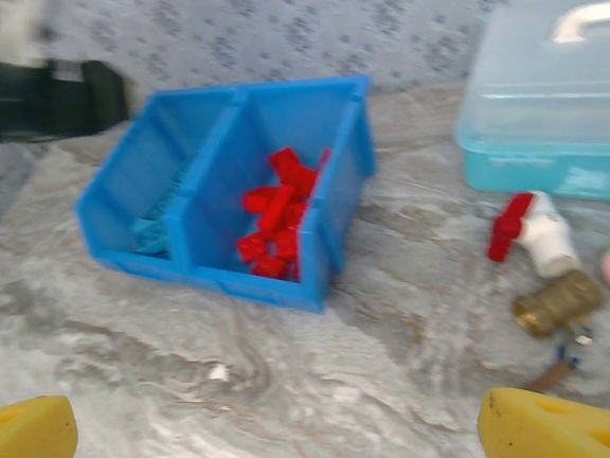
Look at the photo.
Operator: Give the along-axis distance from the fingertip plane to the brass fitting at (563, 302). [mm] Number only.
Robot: 205
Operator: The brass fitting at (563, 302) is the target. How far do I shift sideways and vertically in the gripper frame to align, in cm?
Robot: right by 23, down by 10
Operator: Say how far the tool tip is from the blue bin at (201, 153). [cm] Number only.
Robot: 39
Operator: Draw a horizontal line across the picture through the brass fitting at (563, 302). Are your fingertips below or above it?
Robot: below
